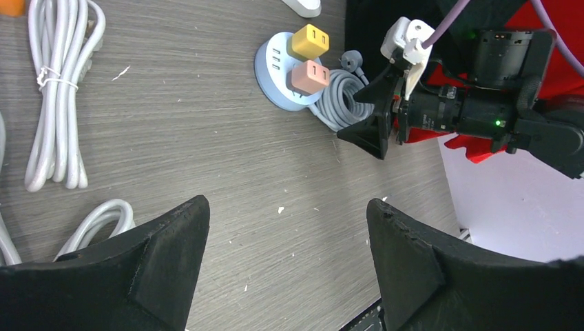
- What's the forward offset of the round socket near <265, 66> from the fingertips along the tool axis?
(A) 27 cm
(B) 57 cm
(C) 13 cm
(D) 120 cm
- (A) 27 cm
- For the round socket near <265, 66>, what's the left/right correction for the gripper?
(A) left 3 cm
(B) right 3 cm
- (A) left 3 cm
